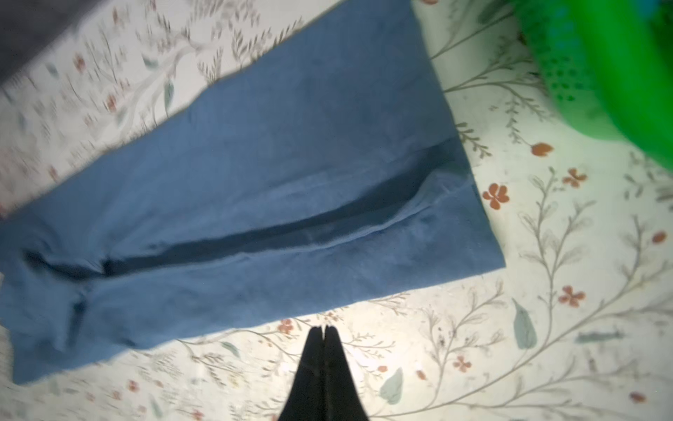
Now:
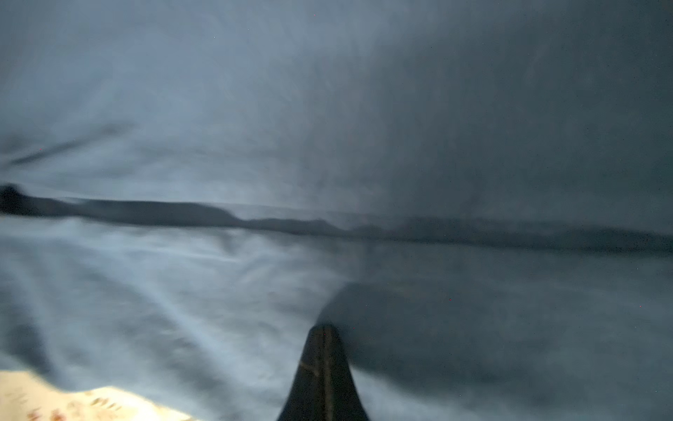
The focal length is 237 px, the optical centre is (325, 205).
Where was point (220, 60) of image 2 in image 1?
[185, 172]
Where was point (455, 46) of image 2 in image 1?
[251, 150]
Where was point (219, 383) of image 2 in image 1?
[207, 303]
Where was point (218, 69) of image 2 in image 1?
[185, 175]
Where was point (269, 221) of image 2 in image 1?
[212, 224]
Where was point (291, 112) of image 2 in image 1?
[211, 182]
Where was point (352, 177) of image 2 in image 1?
[235, 198]
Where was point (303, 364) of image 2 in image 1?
on the gripper
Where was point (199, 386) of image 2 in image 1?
[199, 309]
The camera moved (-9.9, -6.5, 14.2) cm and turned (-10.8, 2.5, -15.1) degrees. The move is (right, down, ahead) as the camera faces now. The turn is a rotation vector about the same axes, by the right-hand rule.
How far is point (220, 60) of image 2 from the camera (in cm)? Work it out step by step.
Same point in image 1: (185, 172)
Lens distortion: small, but non-square pixels can throw off triangulation
Depth: about 9.1 cm
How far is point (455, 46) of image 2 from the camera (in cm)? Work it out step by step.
Same point in image 1: (251, 150)
Lens distortion: small, but non-square pixels can throw off triangulation
Depth: about 7.1 cm
